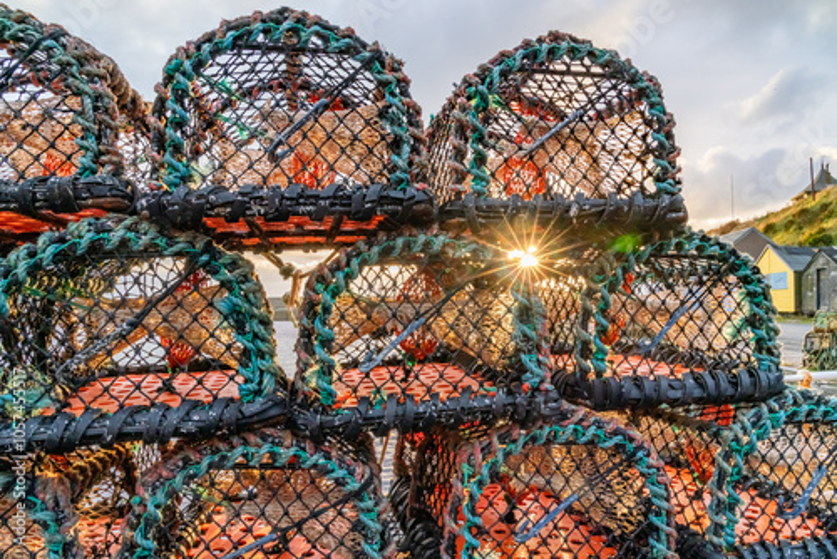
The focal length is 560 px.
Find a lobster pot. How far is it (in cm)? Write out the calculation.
Pixel: (287, 129)
Opposite edges: (156, 99), (421, 159)
Span in pixels = √((421 − 156)² + (159 − 99)²) = 272 px
Real span ≈ 42.0 cm
Distance from the camera = focal length × real span / span in pixels = 560 × 42.0 / 272 = 86.5 cm
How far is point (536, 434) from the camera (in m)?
0.85
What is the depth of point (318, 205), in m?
0.76
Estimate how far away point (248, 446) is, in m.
0.77
